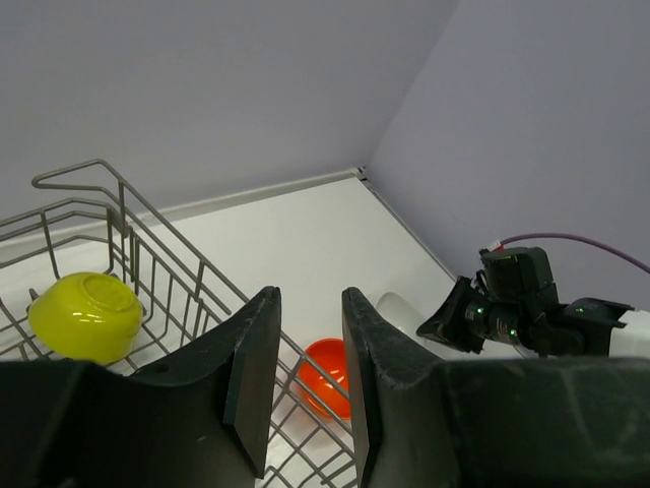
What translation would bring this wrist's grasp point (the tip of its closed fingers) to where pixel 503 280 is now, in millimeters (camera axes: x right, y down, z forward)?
(216, 20, 326)

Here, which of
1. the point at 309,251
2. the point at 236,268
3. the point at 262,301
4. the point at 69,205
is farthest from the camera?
the point at 309,251

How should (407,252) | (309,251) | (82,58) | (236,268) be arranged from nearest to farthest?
(82,58), (236,268), (309,251), (407,252)

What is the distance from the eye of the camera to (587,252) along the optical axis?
675mm

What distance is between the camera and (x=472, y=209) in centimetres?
81.1

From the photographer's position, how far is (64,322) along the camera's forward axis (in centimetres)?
38.9

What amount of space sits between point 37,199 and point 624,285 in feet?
2.910

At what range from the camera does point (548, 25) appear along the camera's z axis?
0.625 metres

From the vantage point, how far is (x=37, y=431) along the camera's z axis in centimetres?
3.1

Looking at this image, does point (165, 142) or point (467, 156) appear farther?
point (467, 156)

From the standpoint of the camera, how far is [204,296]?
593 millimetres

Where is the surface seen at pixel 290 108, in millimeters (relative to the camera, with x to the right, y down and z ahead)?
(-62, -238, 668)

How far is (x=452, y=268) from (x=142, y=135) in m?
0.666

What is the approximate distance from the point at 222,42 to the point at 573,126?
0.553 m

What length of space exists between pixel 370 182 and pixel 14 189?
0.698m

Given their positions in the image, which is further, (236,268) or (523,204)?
(523,204)

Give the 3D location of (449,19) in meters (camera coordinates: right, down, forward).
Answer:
(0.228, -0.431, 0.738)

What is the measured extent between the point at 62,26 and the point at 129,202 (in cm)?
27.5

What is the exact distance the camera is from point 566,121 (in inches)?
25.36

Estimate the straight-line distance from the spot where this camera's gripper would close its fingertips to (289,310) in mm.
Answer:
492

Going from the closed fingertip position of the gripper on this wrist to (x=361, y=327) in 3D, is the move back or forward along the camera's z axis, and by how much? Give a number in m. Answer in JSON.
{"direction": "back", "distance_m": 0.049}

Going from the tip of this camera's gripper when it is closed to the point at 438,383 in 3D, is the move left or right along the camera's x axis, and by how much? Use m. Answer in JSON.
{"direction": "right", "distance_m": 0.016}

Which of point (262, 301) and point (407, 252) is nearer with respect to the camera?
point (262, 301)

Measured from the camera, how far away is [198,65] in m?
0.505

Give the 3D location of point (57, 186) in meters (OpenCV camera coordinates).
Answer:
(-0.287, -0.067, 0.417)

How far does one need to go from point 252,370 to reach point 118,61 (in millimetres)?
475

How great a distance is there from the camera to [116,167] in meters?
0.546
